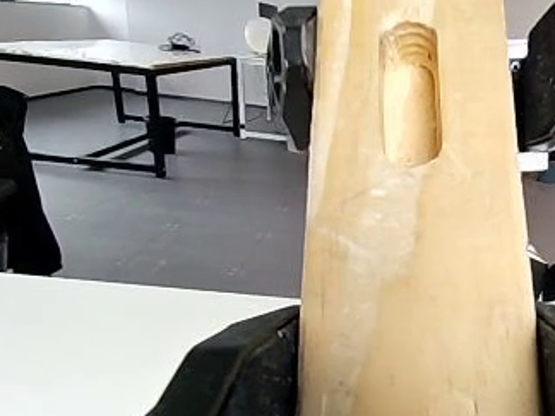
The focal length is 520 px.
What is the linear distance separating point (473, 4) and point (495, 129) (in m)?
0.029

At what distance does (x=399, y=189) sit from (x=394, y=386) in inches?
1.32

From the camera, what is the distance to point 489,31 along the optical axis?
0.330ft

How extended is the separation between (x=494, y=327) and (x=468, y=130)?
0.120ft

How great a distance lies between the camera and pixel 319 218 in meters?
0.091

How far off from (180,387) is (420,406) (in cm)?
3.3

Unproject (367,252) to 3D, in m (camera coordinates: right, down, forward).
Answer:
(0.015, 0.007, 0.084)

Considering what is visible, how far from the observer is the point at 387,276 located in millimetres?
81

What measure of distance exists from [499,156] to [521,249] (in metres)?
0.018

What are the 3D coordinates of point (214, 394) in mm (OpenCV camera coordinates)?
(-8, 23, 66)

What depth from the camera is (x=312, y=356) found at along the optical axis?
0.267 ft

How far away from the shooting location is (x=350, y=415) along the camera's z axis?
2.93 inches

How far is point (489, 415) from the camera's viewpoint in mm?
69

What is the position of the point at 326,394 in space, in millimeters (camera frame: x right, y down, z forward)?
(7, 29, 77)

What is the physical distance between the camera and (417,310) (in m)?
0.078

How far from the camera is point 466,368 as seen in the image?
0.237 ft

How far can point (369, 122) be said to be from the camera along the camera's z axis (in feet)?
0.314
